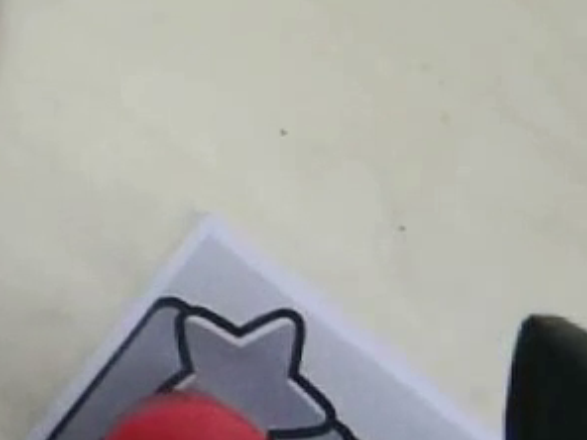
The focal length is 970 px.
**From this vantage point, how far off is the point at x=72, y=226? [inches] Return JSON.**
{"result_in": 8.6}

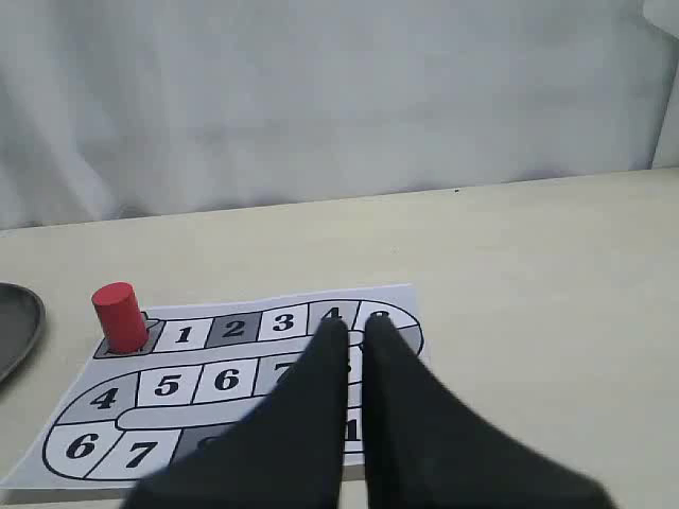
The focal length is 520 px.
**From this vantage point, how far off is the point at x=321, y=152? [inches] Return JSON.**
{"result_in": 27.4}

